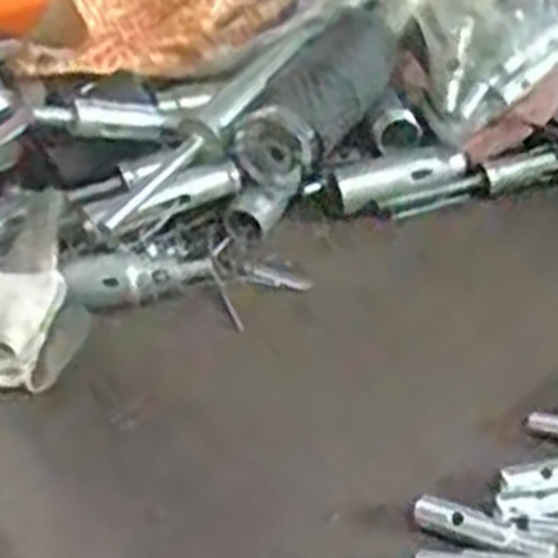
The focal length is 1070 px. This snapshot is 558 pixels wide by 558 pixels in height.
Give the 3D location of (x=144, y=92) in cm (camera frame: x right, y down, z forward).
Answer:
(-7.2, -10.0, 58.8)

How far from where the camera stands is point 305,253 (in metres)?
0.530

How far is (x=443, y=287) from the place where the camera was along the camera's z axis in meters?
0.508

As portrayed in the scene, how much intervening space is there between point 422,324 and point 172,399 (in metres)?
0.119

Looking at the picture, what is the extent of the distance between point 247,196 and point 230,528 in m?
0.198

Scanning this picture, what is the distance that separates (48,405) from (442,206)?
8.74 inches

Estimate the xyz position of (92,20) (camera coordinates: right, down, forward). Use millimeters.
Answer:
(-91, -127, 542)

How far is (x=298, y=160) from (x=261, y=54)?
0.074m

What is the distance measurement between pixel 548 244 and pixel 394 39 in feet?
0.469

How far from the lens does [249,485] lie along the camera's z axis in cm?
41.4

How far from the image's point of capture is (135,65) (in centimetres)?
58.5

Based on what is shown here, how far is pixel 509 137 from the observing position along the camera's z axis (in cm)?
55.9

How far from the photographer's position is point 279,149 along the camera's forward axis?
1.750ft

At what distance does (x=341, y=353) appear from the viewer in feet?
1.557

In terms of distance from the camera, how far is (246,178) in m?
0.543

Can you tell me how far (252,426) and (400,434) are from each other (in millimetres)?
61

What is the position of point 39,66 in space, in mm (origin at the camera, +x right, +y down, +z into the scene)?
(-120, -106, 553)

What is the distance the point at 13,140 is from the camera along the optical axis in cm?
53.0
